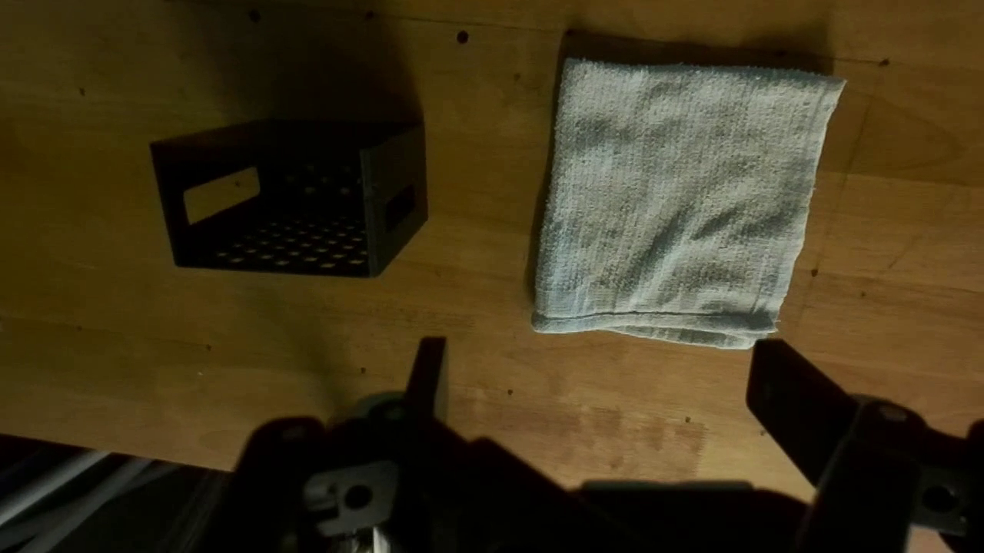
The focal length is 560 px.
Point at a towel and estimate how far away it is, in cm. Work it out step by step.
Pixel: (676, 203)
Edges: (546, 179), (807, 218)
Size in pixels = √((807 - 546)² + (218 - 179)²) = 264 px
Real size ≈ 19.2 cm
Distance = focal length · real size / size in pixels = 560 · 19.2 / 264 = 40.7 cm
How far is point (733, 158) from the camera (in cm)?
41.1
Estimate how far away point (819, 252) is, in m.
0.44
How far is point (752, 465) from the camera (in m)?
0.52
